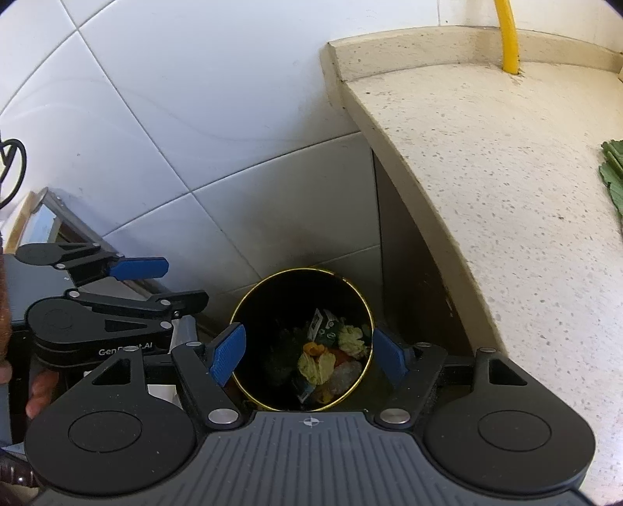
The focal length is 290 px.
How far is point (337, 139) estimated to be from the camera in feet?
1.041

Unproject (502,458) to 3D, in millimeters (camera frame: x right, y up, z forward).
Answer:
(36, -38, 37)

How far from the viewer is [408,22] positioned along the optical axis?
7.94 inches

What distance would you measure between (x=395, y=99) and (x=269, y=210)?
0.236 metres

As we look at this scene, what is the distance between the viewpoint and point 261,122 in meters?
0.280

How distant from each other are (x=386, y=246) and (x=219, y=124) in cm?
32.1

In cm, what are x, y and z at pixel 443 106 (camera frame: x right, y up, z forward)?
(10.4, 12.4, 19.0)

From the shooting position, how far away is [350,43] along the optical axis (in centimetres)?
20.8

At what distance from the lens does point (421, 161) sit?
0.542ft

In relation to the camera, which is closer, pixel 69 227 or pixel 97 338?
pixel 97 338

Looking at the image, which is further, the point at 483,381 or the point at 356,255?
the point at 356,255

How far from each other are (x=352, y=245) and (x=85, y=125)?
17.20 inches

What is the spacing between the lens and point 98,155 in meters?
0.250

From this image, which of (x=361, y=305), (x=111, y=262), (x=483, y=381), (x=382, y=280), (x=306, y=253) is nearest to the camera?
(x=483, y=381)

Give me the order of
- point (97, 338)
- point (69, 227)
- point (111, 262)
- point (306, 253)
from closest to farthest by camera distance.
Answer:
point (97, 338)
point (111, 262)
point (69, 227)
point (306, 253)

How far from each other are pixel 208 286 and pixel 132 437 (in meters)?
0.499

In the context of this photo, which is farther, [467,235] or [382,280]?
[382,280]

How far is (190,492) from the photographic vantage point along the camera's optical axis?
3.3 centimetres

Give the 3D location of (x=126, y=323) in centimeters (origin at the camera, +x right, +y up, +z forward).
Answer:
(-10.3, -3.3, 13.5)

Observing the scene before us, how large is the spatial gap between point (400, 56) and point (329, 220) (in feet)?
0.857

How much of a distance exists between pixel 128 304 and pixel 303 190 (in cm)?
27.5

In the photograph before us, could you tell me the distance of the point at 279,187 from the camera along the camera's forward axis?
14.29 inches

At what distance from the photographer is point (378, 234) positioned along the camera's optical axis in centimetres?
48.5
